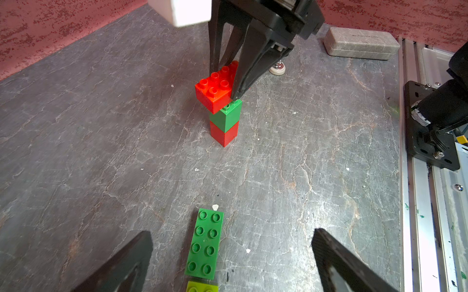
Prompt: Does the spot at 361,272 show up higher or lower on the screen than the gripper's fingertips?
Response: lower

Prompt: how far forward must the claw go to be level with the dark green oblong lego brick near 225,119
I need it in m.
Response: approximately 0.143 m

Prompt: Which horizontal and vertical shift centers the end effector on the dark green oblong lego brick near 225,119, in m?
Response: 0.009 m to the left; 0.019 m up

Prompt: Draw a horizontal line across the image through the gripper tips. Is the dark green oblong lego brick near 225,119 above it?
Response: yes

